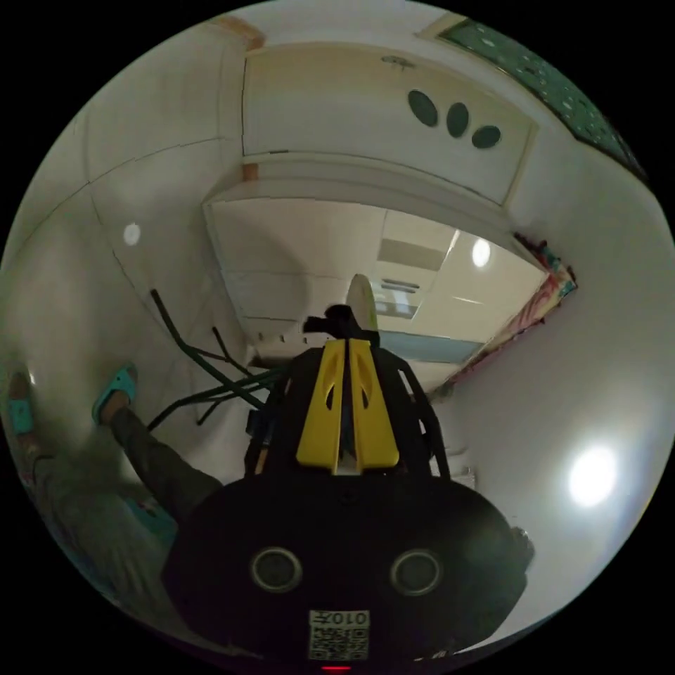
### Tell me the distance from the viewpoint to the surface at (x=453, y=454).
About 314.8 cm

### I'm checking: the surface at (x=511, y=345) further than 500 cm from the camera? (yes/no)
No

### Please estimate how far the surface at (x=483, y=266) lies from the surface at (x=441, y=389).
About 245.6 cm

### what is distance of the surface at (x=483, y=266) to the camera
About 124.0 cm

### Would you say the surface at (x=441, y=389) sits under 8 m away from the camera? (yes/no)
Yes

